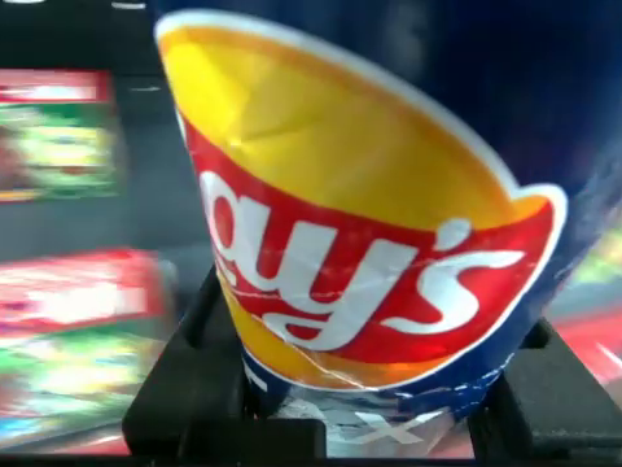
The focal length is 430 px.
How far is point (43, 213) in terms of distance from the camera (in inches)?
13.48

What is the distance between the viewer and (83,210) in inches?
13.76

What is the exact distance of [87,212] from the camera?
0.349m

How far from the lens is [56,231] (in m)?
0.335

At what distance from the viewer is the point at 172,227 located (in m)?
0.353

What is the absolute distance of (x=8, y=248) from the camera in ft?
1.074
